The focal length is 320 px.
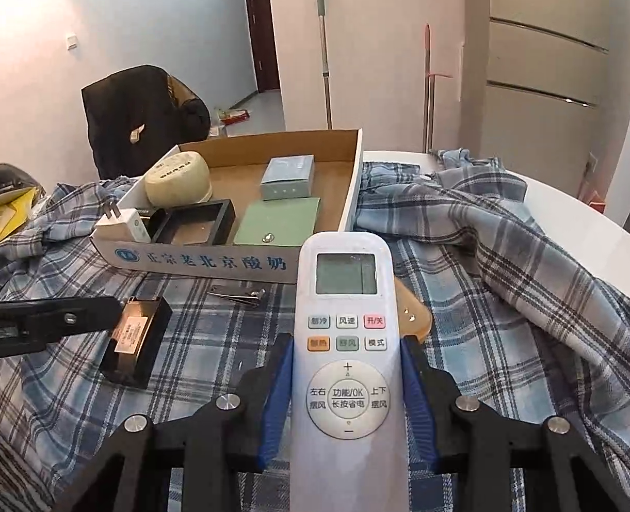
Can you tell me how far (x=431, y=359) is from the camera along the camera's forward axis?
172 mm

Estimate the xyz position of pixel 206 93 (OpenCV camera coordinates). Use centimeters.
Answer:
(-116.9, -168.5, 287.4)

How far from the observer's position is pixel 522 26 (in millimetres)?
698

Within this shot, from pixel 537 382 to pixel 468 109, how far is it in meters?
1.40

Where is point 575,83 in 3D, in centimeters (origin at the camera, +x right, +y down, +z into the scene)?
(95.3, -66.1, 74.9)

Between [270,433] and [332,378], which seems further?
[332,378]

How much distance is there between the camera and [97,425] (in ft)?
0.50

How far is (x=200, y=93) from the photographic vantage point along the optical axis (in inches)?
109.97

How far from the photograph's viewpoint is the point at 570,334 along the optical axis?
0.13 metres

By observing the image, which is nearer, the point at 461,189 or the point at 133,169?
the point at 461,189

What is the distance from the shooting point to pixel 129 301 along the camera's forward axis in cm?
21.3

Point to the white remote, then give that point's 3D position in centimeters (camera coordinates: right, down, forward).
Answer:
(348, 381), at (1.1, 4.4, 10.4)

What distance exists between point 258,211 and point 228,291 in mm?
87

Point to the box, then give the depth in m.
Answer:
[200, 262], 0.231 m

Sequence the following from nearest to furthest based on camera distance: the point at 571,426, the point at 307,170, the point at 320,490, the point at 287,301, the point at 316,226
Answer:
the point at 571,426 → the point at 320,490 → the point at 287,301 → the point at 316,226 → the point at 307,170

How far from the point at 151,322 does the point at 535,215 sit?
362 mm

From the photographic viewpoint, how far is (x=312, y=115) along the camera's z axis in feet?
5.24

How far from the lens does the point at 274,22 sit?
1288mm

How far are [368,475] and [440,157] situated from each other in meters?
0.35
